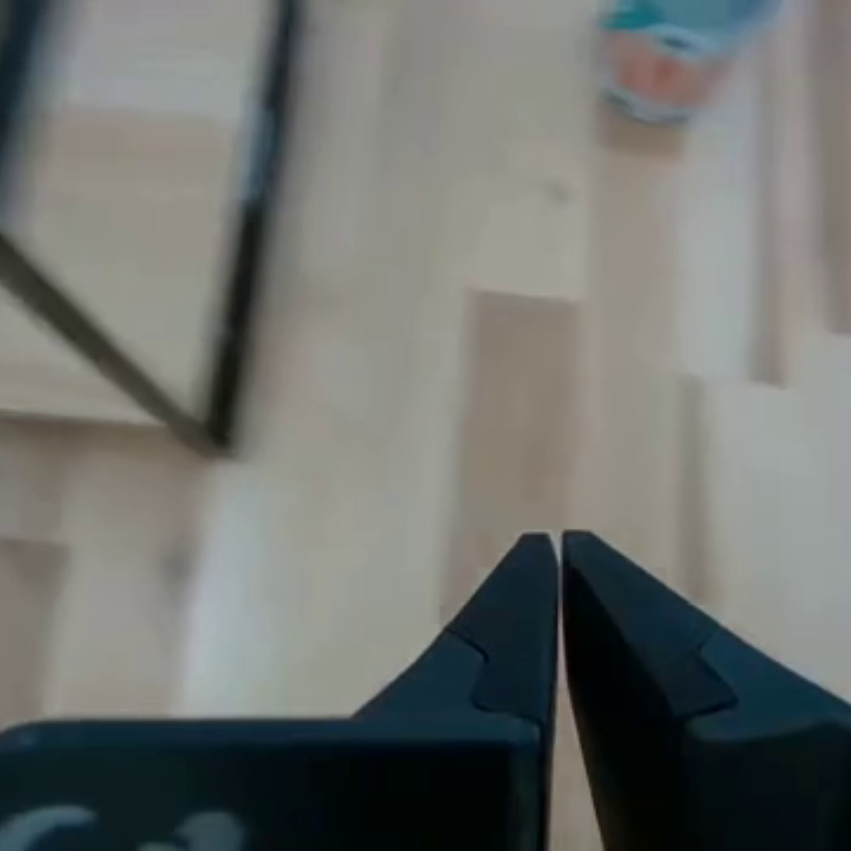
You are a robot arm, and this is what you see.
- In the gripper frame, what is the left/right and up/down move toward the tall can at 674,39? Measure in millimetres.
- Move 62mm to the right and 98mm up.
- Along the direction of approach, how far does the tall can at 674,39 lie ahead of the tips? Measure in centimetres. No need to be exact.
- About 23cm, forward only.
